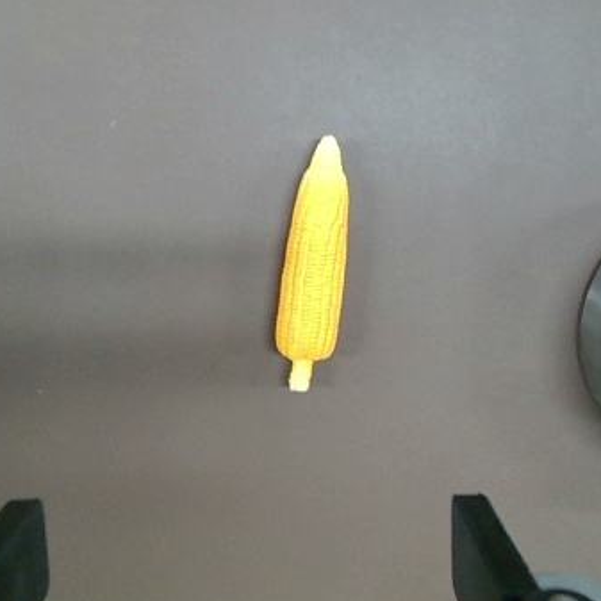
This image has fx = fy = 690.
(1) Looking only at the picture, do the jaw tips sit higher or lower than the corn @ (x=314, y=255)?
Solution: Lower.
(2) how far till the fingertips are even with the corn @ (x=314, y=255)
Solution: 37.6 centimeters.
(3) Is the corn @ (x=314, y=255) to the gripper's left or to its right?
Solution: Right.
